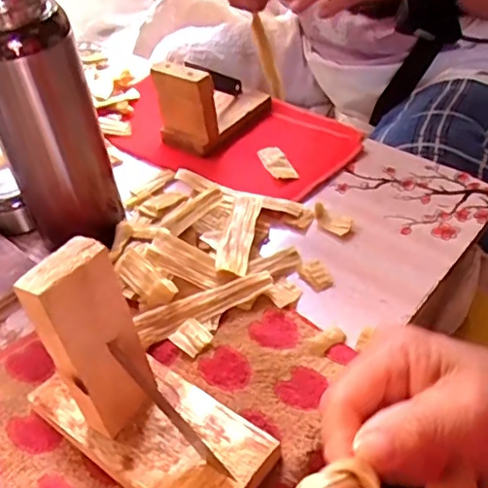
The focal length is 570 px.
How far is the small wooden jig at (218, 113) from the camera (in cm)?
57.2
